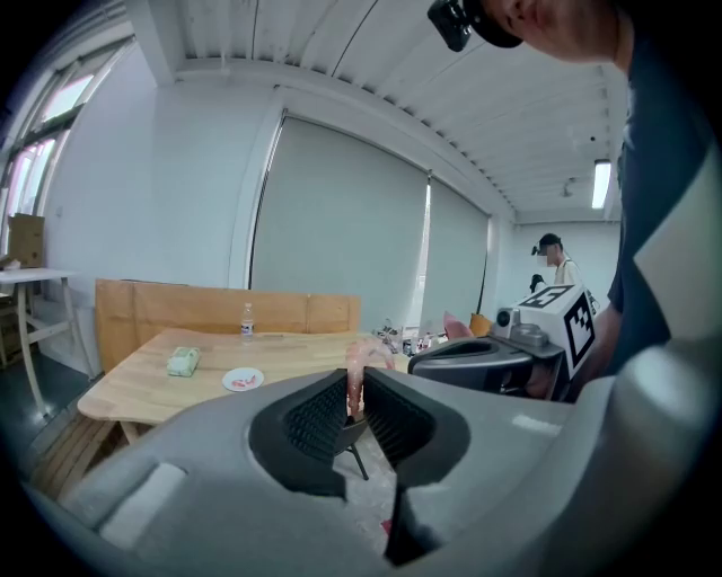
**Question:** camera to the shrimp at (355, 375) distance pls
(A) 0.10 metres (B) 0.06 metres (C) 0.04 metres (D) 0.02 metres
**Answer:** A

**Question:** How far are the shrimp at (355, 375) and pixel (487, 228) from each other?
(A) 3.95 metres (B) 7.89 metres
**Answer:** A

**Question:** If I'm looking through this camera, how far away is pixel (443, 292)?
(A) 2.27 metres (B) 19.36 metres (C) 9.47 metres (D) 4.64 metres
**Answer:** A

